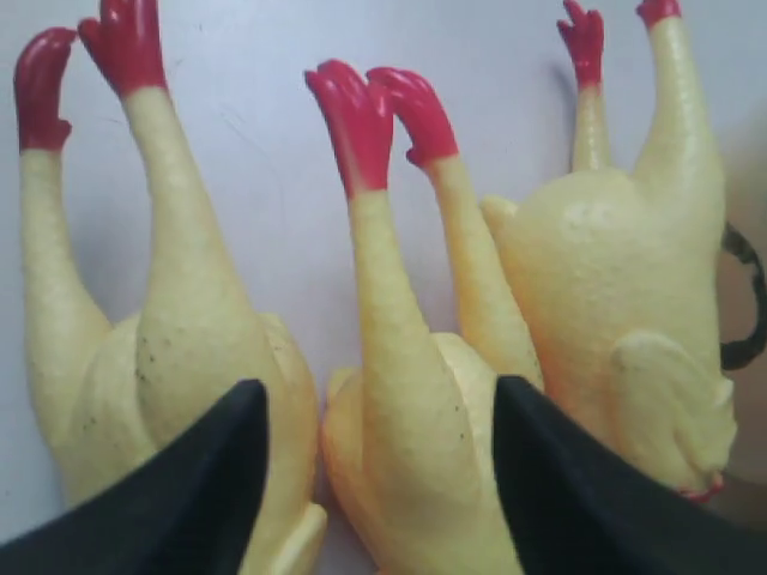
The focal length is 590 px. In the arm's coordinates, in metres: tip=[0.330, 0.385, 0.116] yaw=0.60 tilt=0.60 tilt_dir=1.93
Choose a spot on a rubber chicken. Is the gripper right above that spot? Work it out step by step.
Rubber chicken: pixel (608, 252)
Going straight down, the gripper lands at: (339, 415)
Gap right in the picture ≈ 0.089 m
Gap up in the picture ≈ 0.057 m
Picture right, in the arm's axes = (cos(yaw), sin(yaw)) = (cos(0.60), sin(0.60)) = (0.825, 0.565)
Picture up, in the arm's axes = (-sin(yaw), cos(yaw)) = (-0.565, 0.825)
Move = gap right · picture right + gap up · picture up = 0.089 · (0.825, 0.565) + 0.057 · (-0.565, 0.825) = (0.041, 0.097) m
Goal = tip + move = (0.330, 0.385) + (0.041, 0.097) = (0.371, 0.482) m
Distance to move = √(0.041² + 0.097²) = 0.105 m
Lined up (within 0.02 m)? 0.105 ≥ 0.02, so no
